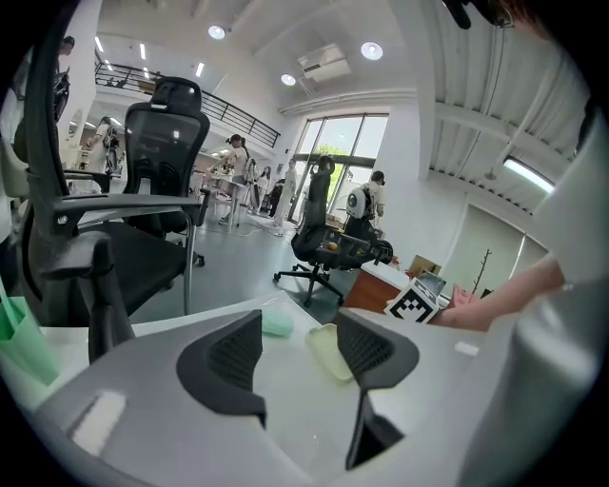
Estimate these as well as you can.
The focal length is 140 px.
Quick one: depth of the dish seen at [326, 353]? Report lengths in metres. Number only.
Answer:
0.239
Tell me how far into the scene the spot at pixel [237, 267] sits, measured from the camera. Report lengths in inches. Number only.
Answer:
50.3
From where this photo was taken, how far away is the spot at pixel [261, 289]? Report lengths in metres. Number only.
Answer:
1.117
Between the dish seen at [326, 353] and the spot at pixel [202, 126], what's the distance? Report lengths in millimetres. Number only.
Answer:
937
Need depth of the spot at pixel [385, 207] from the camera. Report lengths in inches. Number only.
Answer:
123.2
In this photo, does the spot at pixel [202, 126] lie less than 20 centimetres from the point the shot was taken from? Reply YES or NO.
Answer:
NO
